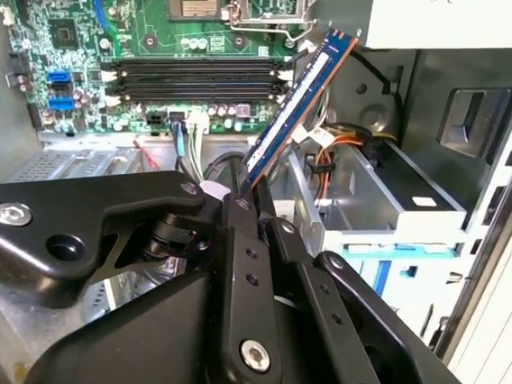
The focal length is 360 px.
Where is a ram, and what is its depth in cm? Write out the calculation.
Pixel: (303, 101)
Edge pixels: (245, 187), (343, 33)
Size in pixels = √((343 - 245)² + (187 - 33)²) = 183 px
Actual size ≈ 6.5 cm
Depth = focal length × actual size / size in pixels = 360 × 6.5 / 183 = 12.8 cm
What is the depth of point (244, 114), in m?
0.324
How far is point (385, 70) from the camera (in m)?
0.321
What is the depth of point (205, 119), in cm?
31.7
